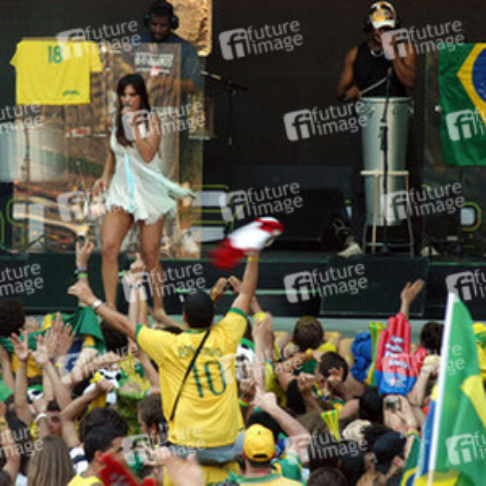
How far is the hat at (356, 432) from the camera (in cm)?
3530.0
